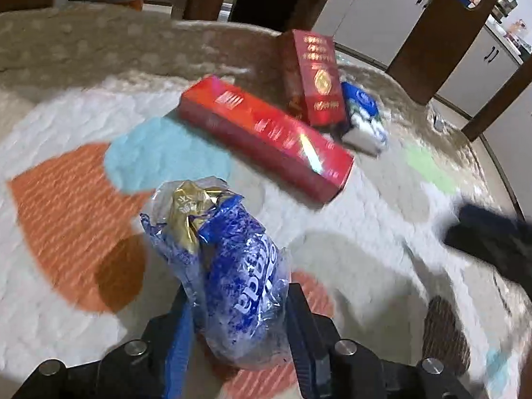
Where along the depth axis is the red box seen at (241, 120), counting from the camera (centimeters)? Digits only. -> 19.9
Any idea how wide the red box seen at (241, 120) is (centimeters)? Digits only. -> 4.2
